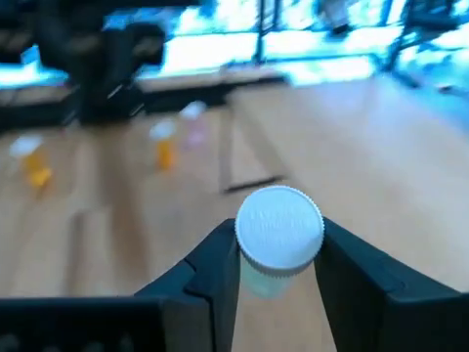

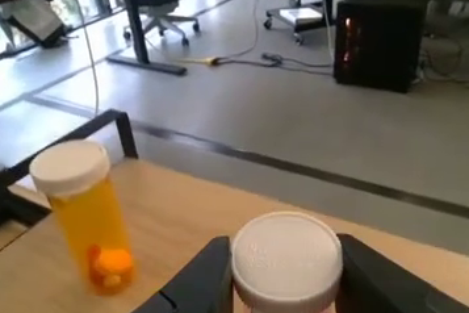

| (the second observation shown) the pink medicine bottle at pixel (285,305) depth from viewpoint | 3 in |
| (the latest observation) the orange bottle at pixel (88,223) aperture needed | 1 in |
